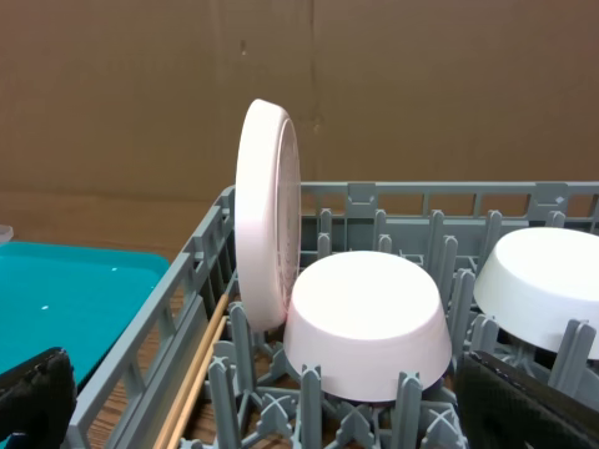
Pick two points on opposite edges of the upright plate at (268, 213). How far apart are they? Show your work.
Actual size ≈ 16.0 cm
Edge pixels: (267, 101), (267, 329)
Apparent size = 329 − 101 = 228 px
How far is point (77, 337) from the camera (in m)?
0.390
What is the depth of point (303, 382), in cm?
21.5
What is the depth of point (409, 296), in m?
0.263
